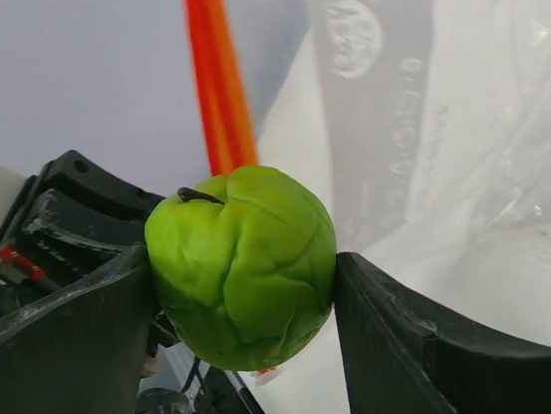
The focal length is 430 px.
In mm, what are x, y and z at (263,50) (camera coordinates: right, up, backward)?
(-19, 237, -650)

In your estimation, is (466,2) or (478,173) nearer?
(478,173)

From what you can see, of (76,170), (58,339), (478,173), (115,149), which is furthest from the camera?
(115,149)

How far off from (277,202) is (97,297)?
0.06m

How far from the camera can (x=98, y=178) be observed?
0.20 m

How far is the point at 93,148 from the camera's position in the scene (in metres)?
0.58

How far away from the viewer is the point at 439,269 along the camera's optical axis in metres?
0.38

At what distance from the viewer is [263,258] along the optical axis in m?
0.12

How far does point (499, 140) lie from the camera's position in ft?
1.21

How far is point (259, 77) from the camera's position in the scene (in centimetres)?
66.5

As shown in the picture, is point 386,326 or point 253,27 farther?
point 253,27

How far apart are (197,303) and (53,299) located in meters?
0.04

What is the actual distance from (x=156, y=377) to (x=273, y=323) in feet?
2.10

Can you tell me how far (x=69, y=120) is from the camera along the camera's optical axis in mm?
552

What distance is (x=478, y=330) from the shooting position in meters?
0.08

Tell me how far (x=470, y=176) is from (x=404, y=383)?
1.097 feet

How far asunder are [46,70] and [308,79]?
0.34 metres

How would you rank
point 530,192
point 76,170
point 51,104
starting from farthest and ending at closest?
point 51,104
point 530,192
point 76,170

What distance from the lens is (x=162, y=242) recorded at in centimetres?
12.5

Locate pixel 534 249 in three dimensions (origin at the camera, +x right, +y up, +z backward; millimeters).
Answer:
(190, -32, -325)

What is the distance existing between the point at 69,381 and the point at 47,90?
0.55 metres

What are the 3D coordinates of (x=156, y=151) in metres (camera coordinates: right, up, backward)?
(-0.175, 0.082, -0.624)

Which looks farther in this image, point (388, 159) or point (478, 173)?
point (388, 159)
